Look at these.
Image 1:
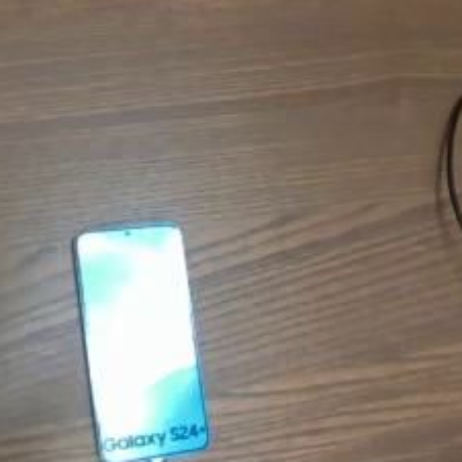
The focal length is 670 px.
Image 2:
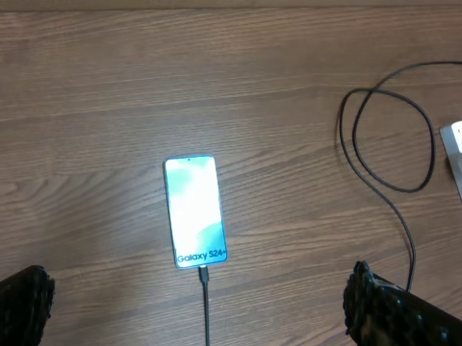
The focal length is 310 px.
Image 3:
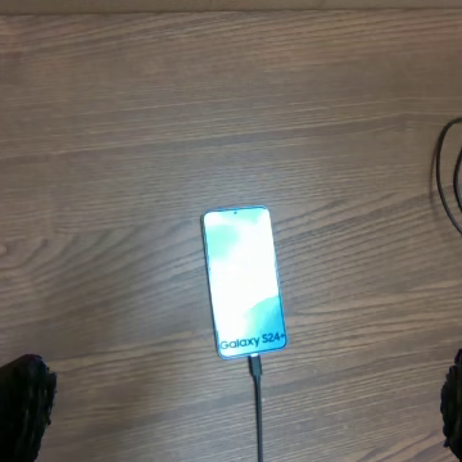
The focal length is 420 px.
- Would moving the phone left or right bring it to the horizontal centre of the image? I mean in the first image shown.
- right
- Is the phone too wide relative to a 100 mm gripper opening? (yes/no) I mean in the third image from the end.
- no
